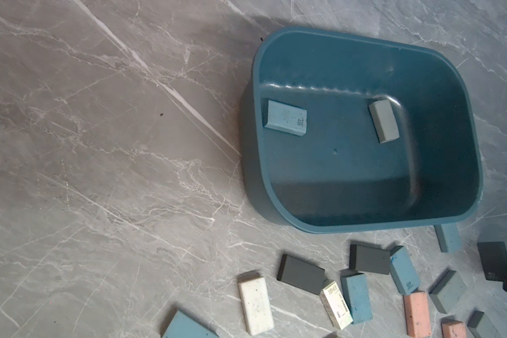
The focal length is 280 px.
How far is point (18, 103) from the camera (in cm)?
22.7
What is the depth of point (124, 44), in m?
0.259
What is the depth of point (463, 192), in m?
0.286
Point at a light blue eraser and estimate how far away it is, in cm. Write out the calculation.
Position in the image: (402, 271)
Opposite edges: (393, 249), (412, 292)
Apparent span = √((412 − 393)² + (292 − 249)²) = 47 px
Actual span ≈ 4.9 cm
Distance from the camera = focal length × actual span / apparent span = 280 × 4.9 / 47 = 29.2 cm
